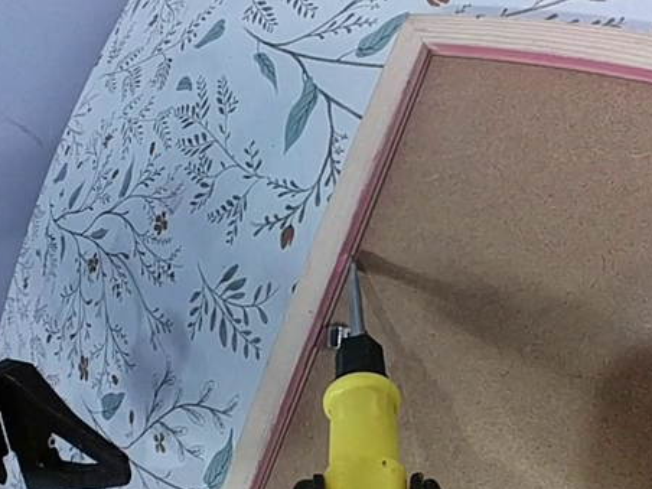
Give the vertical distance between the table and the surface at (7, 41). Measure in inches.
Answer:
Roughly 3.8 inches
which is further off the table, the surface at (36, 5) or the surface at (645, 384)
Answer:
The surface at (36, 5)
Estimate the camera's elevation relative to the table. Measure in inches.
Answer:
Roughly 5.6 inches
